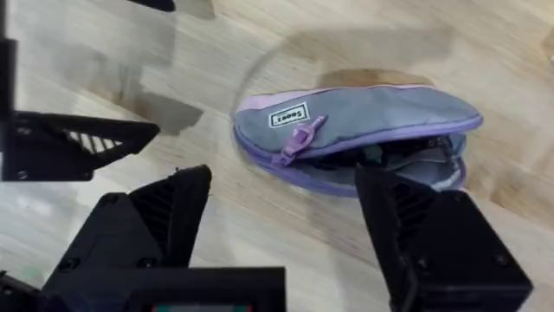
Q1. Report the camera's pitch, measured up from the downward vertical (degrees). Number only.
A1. 15

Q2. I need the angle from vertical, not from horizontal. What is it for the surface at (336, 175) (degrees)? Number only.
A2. 24

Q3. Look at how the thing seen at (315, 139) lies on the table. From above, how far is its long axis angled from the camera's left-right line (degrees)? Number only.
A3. 5

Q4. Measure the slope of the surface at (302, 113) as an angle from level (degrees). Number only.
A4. 47

